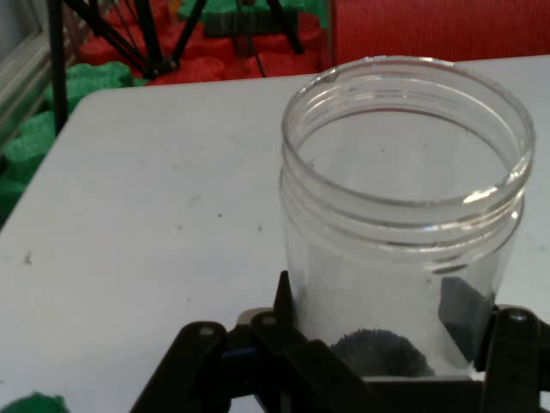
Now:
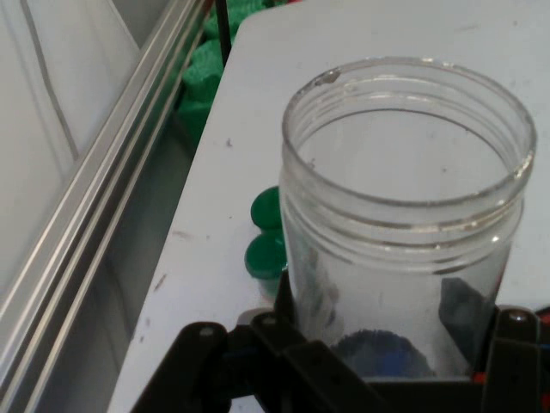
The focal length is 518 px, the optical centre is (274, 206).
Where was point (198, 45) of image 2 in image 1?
[33, 114]
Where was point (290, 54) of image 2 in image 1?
[135, 147]
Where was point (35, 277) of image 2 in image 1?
out of view
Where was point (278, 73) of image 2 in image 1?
[114, 169]
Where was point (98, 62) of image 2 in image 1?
out of view
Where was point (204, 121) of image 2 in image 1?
hidden
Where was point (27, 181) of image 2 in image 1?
out of view
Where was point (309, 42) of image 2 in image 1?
[160, 136]
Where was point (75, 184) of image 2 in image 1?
out of view
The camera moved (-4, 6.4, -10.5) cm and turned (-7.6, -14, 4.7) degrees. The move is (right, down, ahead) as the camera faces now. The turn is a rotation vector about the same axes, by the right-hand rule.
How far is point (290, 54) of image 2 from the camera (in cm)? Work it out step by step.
In image 1: (135, 147)
Lens distortion: small
Corrected for the turn = (135, 147) rotated by (7.6, 14, -4.7) degrees = (256, 85)
Shift in x = 256 − 290 = -34 px
Pixels from centre = 256 − 274 = -18 px
Depth = (focal length × move right − pixels from centre × move ahead) / shift = (518 × (-4) − (-18) × (-10.5)) / (-34) = (-2072 − 189) / (-34) = -2261 / (-34) = 66.5 cm
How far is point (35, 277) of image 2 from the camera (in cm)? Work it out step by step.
In image 1: out of view, so can't triangulate
Depth ≈ 53.4 cm
